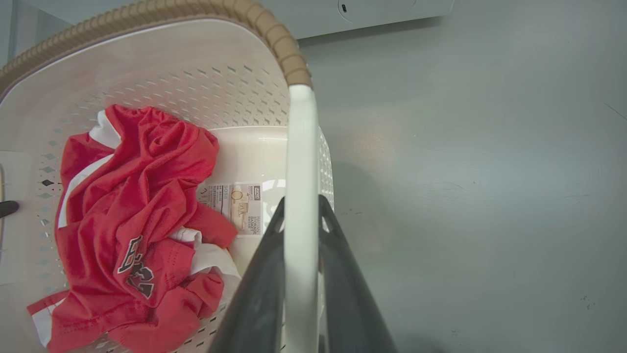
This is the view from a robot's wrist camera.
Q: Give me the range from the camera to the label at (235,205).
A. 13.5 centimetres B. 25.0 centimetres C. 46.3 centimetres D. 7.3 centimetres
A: B.
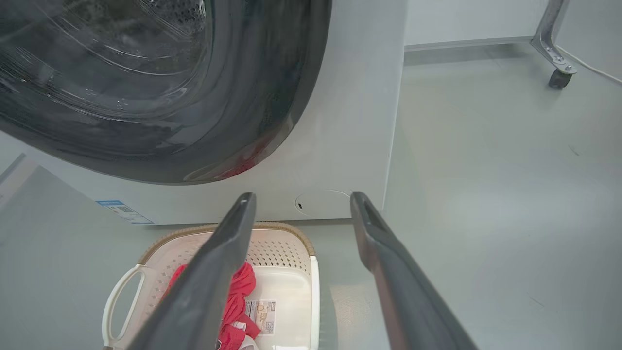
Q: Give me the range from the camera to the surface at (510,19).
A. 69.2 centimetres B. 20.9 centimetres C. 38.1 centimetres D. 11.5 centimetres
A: A.
